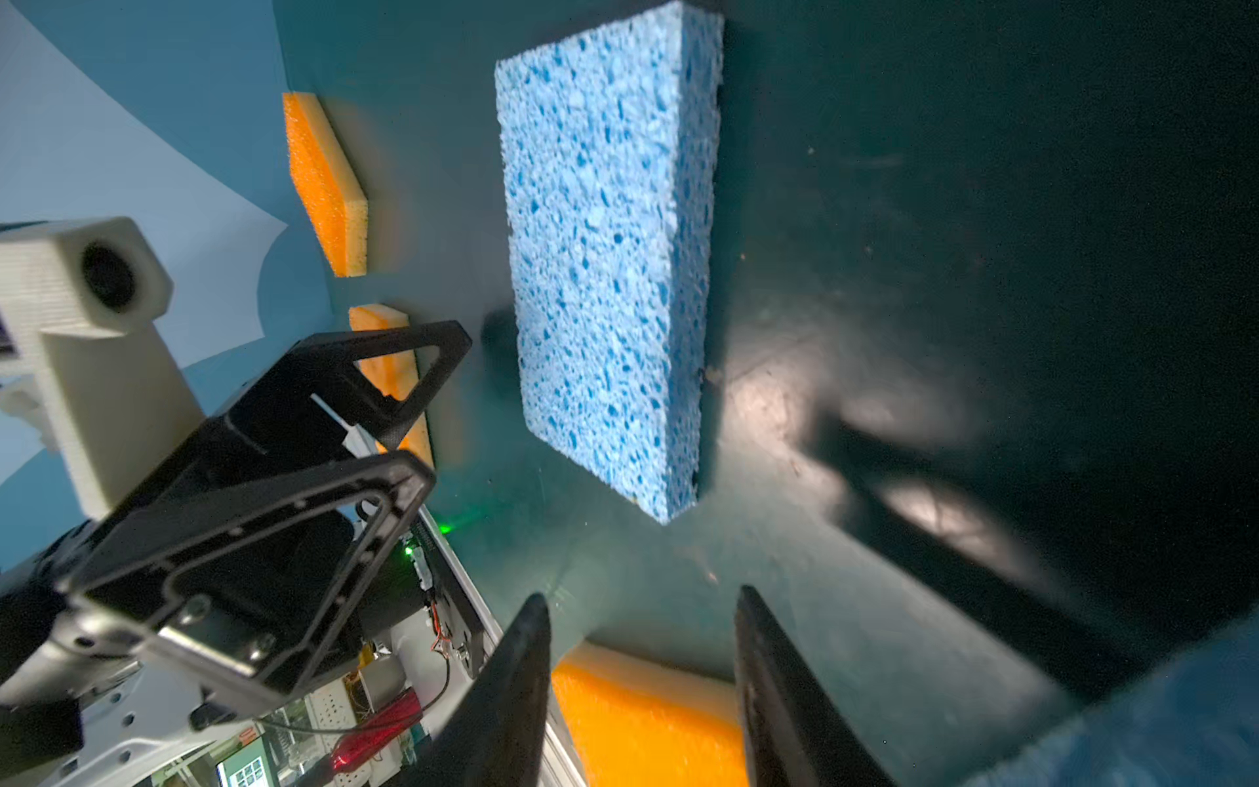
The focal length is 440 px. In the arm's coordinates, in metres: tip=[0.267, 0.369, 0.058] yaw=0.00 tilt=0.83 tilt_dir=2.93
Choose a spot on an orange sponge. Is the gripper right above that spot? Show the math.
Orange sponge: pixel (649, 717)
Going straight down, the gripper lands at: (745, 519)
Gap right in the image ≈ -0.020 m
Gap up in the image ≈ -0.076 m
Image right, in the arm's axes = (cos(yaw), sin(yaw)) = (cos(0.00), sin(0.00)) = (1.000, 0.000)
Image up, in the arm's axes = (-sin(yaw), cos(yaw)) = (0.000, 1.000)
Move = gap right × image right + gap up × image up = -0.020 × (1.000, 0.000) + (-0.076) × (0.000, 1.000) = (-0.020, -0.076) m
Target = tip + move = (0.267, 0.369) + (-0.020, -0.076) = (0.247, 0.293) m
Distance to move = √((-0.020)² + (-0.076)²) = 0.079 m
Lined up (within 0.02 m)? 0.079 ≥ 0.02, so no
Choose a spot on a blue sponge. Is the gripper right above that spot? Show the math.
Blue sponge: pixel (610, 119)
Going straight down, the gripper lands at: (745, 519)
Gap right in the image ≈ -0.037 m
Gap up in the image ≈ 0.097 m
Image right, in the arm's axes = (cos(yaw), sin(yaw)) = (cos(0.00), sin(0.00)) = (1.000, 0.000)
Image up, in the arm's axes = (-sin(yaw), cos(yaw)) = (0.000, 1.000)
Move = gap right × image right + gap up × image up = -0.037 × (1.000, 0.000) + 0.097 × (0.000, 1.000) = (-0.037, 0.097) m
Target = tip + move = (0.267, 0.369) + (-0.037, 0.097) = (0.230, 0.466) m
Distance to move = √((-0.037)² + 0.097²) = 0.104 m
Lined up (within 0.02 m)? 0.104 ≥ 0.02, so no
